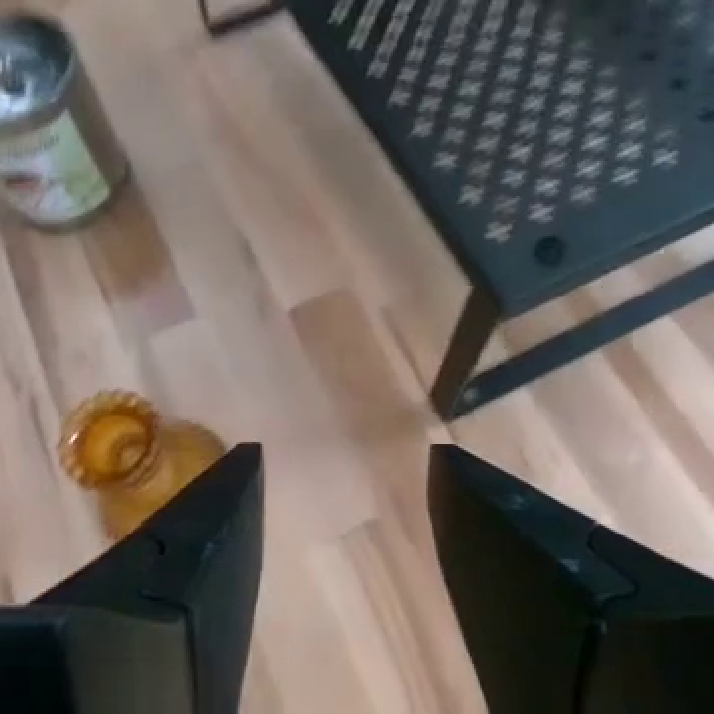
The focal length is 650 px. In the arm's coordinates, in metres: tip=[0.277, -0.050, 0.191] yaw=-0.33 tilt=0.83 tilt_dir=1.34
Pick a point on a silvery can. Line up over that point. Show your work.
Silvery can: at (2, 90)
Where the gripper would land: (370, 601)
Gap right in the picture ≈ -0.163 m
Gap up in the picture ≈ 0.222 m
Picture right, in the arm's axes = (cos(yaw), sin(yaw)) = (cos(-0.33), sin(-0.33)) = (0.946, -0.324)
Picture up, in the arm's axes = (-sin(yaw), cos(yaw)) = (0.324, 0.946)
Move = gap right × picture right + gap up × picture up = -0.163 × (0.946, -0.324) + 0.222 × (0.324, 0.946) = (-0.082, 0.263) m
Goal = tip + move = (0.277, -0.050) + (-0.082, 0.263) = (0.195, 0.213) m
Distance to move = √((-0.082)² + 0.263²) = 0.275 m
Lined up before moving (within 0.02 m)? 0.275 ≥ 0.02, so no
